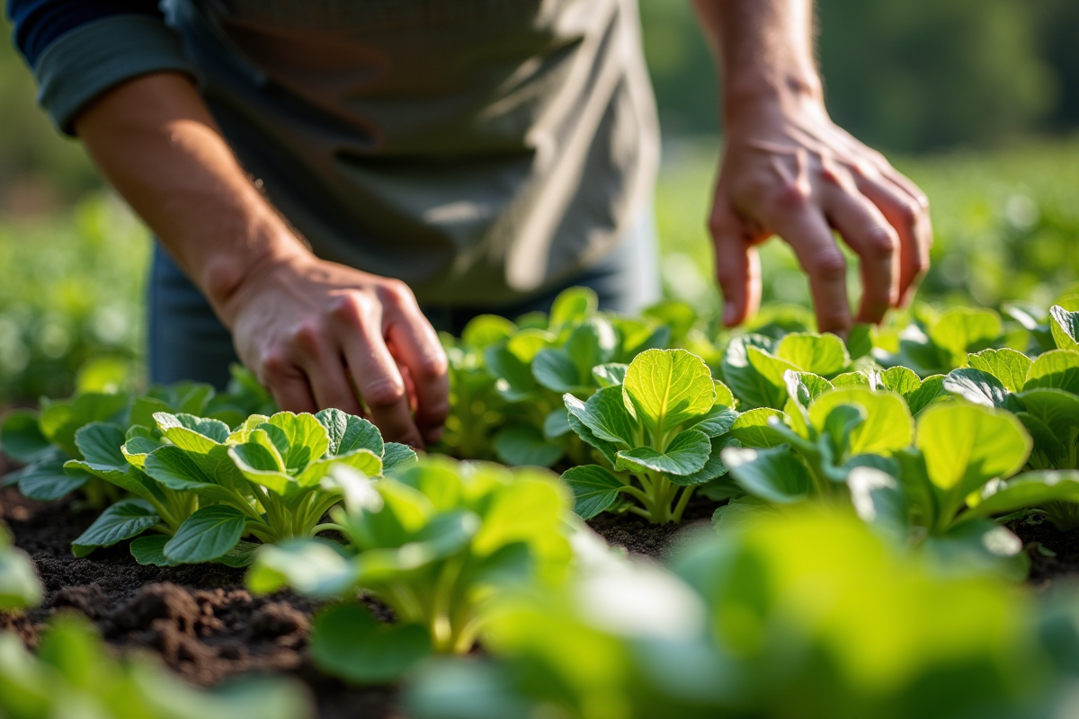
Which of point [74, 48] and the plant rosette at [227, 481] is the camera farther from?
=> Point [74, 48]
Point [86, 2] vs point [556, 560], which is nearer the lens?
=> Point [556, 560]
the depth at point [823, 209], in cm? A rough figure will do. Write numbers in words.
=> Eighty-four centimetres
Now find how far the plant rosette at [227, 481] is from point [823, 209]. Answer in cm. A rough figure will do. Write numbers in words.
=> Forty-four centimetres
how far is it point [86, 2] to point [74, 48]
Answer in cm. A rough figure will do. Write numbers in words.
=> Six centimetres
